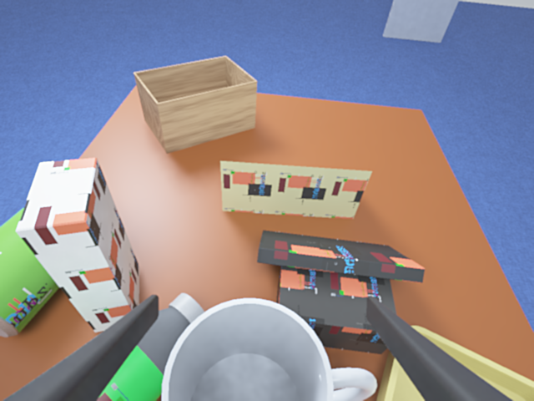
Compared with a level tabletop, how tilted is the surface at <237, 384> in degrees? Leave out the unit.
0
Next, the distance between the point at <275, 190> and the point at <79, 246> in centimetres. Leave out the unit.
20
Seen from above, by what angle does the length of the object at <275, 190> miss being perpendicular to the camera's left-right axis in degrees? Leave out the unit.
87
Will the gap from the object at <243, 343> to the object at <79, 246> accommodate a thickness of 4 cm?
Yes.
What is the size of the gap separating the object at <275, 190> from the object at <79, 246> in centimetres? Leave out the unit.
11
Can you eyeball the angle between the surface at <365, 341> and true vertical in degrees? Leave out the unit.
0
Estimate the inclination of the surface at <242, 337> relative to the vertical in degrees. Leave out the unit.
0
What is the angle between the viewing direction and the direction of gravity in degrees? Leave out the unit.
44
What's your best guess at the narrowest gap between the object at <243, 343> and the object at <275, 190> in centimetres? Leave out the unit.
15
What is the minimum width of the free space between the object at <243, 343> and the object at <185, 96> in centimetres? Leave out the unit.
27
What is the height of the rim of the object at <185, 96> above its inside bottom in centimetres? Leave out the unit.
7
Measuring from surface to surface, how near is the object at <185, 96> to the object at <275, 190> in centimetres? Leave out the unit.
6
